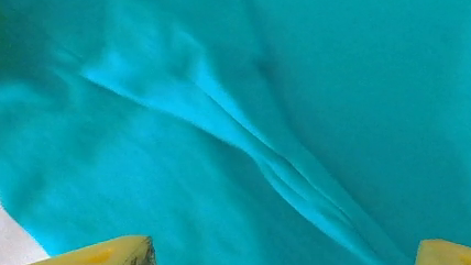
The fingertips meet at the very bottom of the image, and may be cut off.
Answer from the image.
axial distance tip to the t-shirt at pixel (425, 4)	4 inches
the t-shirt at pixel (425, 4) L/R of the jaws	right
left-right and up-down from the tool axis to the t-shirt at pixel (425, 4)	right 2 inches, up 1 inch
